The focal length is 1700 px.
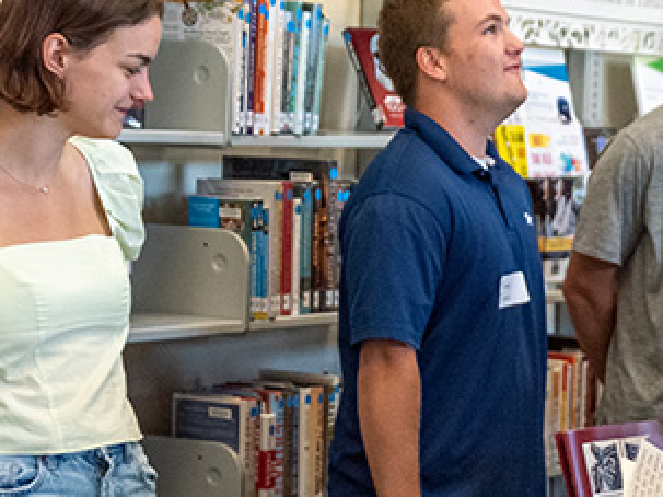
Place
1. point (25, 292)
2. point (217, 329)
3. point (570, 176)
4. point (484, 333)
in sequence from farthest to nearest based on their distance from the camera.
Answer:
point (570, 176), point (217, 329), point (484, 333), point (25, 292)

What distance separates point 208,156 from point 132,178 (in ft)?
4.24

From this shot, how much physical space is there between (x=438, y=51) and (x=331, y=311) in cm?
98

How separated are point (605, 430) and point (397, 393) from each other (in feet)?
1.65

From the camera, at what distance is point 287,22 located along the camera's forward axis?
3.69 m

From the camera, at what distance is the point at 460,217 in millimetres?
2785

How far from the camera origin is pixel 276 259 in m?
3.64

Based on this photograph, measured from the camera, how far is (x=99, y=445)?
7.59ft

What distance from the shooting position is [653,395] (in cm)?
356

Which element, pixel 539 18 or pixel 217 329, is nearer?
pixel 217 329

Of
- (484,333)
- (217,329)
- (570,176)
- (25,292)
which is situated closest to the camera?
(25,292)

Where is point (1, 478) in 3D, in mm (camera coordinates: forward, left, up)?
(2236, 428, -299)

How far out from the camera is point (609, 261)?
355cm

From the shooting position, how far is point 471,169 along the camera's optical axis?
2852 millimetres

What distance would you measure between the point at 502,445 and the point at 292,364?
4.69 feet

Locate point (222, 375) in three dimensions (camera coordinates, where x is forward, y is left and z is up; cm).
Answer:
(401, 26, -30)

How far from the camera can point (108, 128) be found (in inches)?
95.4

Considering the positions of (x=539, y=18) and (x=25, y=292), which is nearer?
(x=25, y=292)

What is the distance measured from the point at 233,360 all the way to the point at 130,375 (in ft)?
1.10

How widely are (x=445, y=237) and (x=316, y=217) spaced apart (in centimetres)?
98

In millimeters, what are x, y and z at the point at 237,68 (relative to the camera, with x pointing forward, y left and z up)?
(3557, 193, 370)

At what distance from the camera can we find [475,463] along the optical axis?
2.82 m

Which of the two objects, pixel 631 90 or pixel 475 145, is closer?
pixel 475 145
